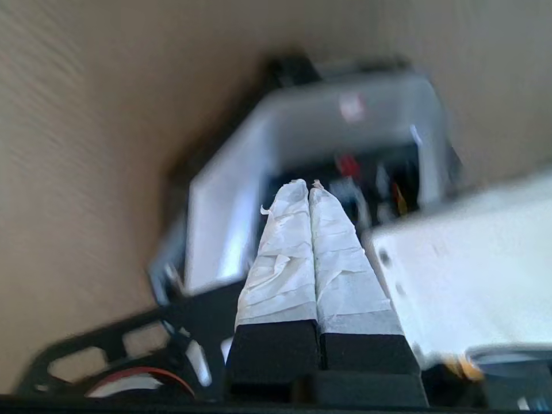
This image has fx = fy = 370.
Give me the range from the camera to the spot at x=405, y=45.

The camera is separated from the spot at x=405, y=45 by 83.0 centimetres.

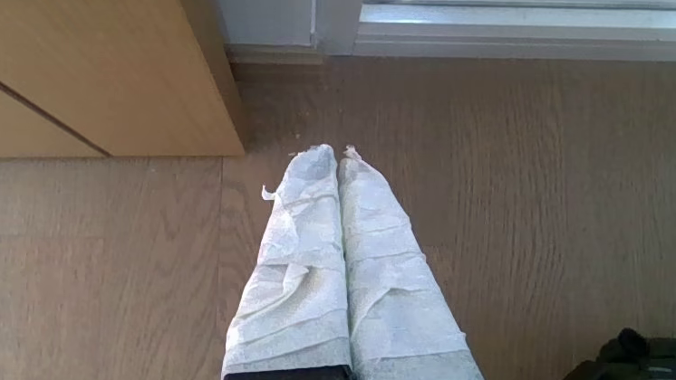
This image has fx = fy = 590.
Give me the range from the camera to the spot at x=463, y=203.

The camera is separated from the spot at x=463, y=203 by 67.5 centimetres.

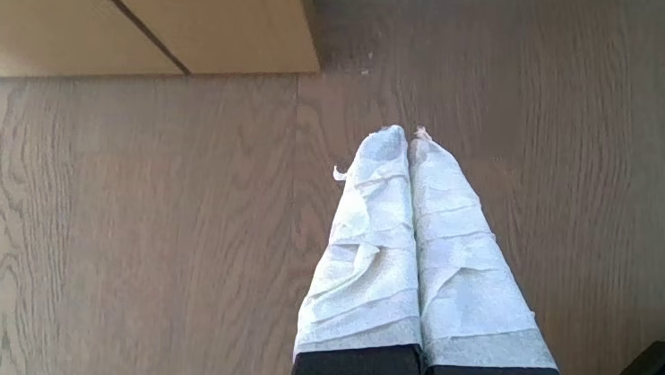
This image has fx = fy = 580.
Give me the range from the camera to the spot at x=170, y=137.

The camera is separated from the spot at x=170, y=137 by 67.5 centimetres.

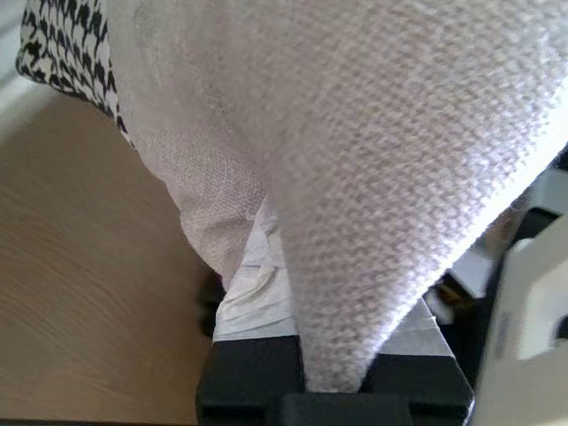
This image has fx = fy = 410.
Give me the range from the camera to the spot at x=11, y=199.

The camera is separated from the spot at x=11, y=199 by 51.0 centimetres.

